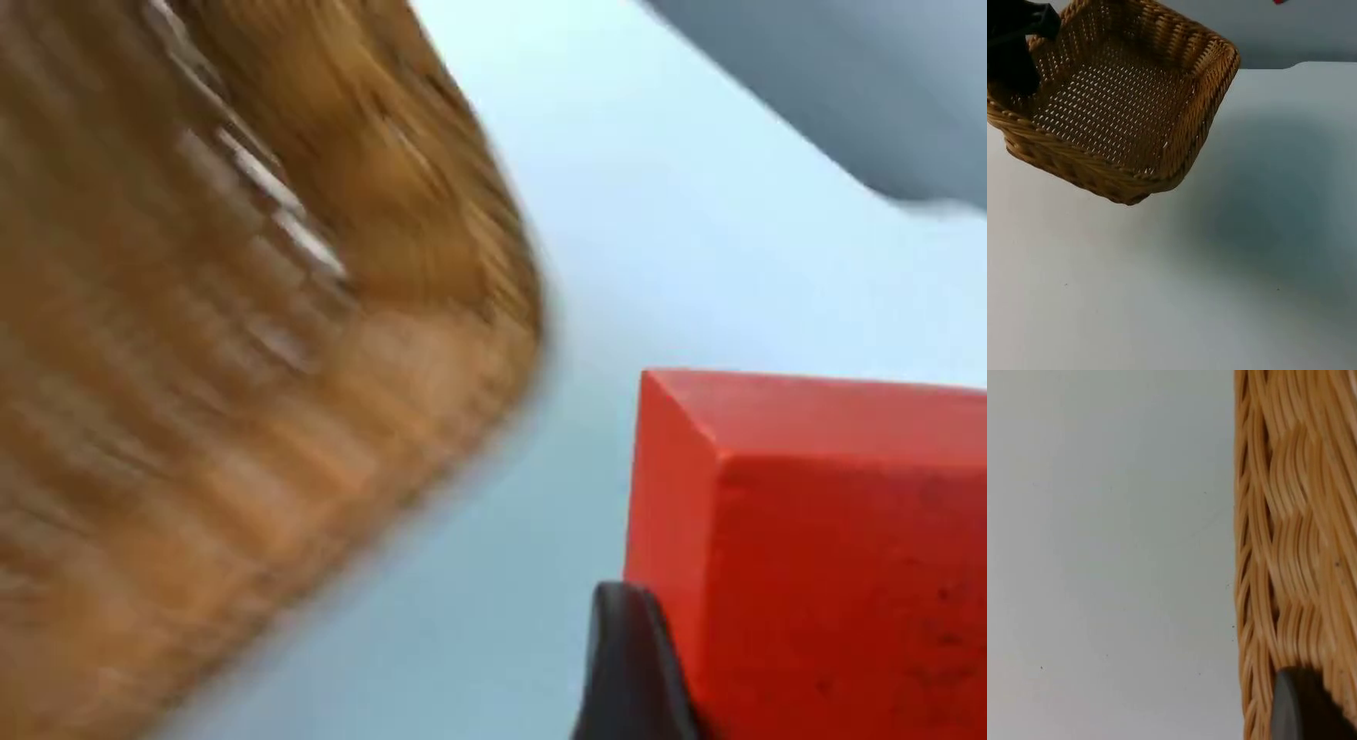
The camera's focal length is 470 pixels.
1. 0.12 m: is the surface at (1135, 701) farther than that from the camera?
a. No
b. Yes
b. Yes
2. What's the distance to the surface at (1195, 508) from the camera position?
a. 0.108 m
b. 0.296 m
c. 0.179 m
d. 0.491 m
b. 0.296 m
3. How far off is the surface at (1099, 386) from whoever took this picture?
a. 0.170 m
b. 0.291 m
b. 0.291 m
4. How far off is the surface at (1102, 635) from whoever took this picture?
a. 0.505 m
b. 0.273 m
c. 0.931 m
b. 0.273 m
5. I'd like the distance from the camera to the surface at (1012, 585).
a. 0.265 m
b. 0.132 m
a. 0.265 m
